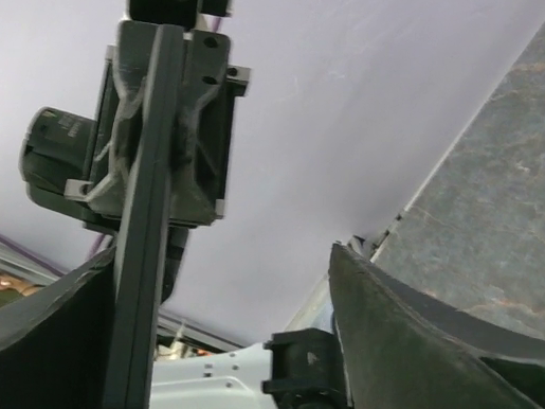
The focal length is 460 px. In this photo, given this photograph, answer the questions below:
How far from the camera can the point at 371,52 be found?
0.629 m

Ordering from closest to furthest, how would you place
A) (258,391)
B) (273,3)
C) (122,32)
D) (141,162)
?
1. (141,162)
2. (122,32)
3. (258,391)
4. (273,3)

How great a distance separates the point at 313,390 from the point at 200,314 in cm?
43.1

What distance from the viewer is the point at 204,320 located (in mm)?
822

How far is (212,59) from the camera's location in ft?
0.739

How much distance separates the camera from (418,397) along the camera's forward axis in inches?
3.36

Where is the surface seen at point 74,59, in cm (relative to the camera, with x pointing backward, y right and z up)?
(-60.3, -27.2, 19.9)

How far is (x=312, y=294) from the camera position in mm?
807

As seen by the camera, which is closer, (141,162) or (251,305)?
(141,162)

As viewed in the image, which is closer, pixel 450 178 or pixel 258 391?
pixel 258 391

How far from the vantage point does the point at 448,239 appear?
0.547 meters

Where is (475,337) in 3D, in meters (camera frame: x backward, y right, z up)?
(-0.078, 0.033, -0.022)

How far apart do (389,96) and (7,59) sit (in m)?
0.534

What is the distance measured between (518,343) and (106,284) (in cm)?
9.7

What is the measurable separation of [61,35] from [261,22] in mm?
269

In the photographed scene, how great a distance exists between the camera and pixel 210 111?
0.230 meters

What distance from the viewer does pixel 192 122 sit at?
15.5 centimetres

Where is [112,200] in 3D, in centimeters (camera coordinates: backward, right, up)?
(-19.0, -6.8, 0.2)

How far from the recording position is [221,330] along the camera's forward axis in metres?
0.833

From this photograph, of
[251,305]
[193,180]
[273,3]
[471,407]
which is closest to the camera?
[471,407]

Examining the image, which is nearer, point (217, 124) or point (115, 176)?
point (115, 176)

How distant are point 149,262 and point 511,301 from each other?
1.340 ft

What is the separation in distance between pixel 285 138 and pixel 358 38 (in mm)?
166
